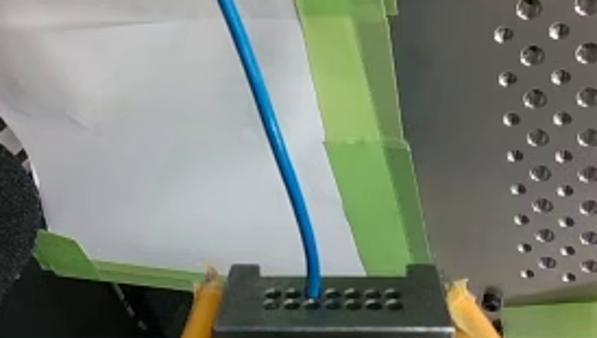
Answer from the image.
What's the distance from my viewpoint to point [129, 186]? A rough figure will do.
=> Estimated at 43 centimetres.
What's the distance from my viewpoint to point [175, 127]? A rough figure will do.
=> Estimated at 37 centimetres.
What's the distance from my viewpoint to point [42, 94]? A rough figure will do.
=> Estimated at 42 centimetres.
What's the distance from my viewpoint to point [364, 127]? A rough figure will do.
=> Estimated at 31 centimetres.
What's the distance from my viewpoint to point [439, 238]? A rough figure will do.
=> Estimated at 34 centimetres.
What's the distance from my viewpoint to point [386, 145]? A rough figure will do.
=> Estimated at 31 centimetres.
